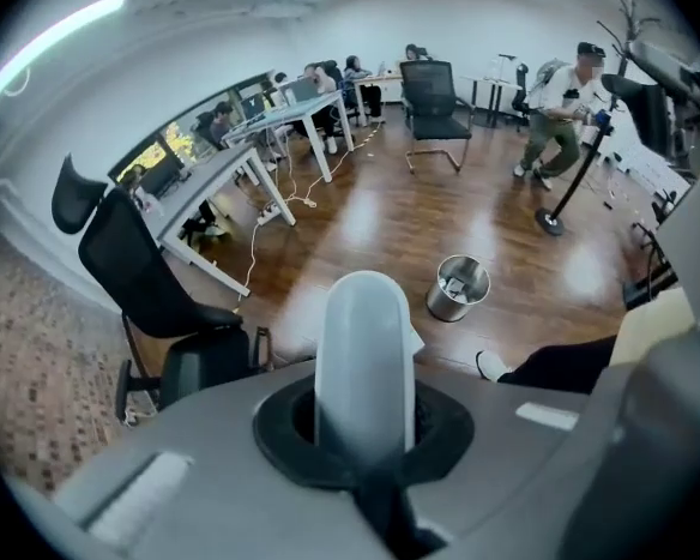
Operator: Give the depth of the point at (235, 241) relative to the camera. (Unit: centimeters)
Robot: 155.6 centimeters.
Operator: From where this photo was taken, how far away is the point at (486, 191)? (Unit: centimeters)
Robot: 122.0 centimeters.
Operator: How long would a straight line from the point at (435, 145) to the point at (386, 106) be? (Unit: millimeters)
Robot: 2219 millimeters.
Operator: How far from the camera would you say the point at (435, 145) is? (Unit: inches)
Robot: 65.5 inches.
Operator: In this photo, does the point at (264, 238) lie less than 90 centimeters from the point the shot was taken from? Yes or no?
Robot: No.
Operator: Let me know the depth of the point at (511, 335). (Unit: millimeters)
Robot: 762 millimeters.
